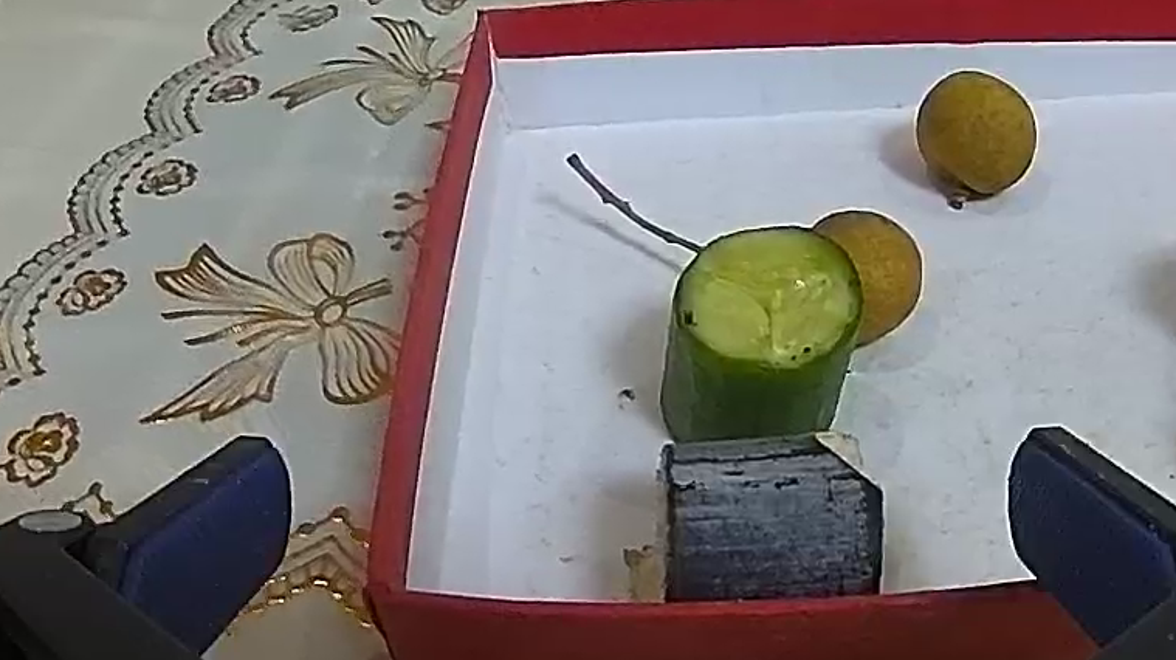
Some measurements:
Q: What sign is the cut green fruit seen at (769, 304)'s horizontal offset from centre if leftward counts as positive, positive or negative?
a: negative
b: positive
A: a
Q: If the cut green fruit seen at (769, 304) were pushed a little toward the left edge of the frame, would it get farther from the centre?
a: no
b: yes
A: a
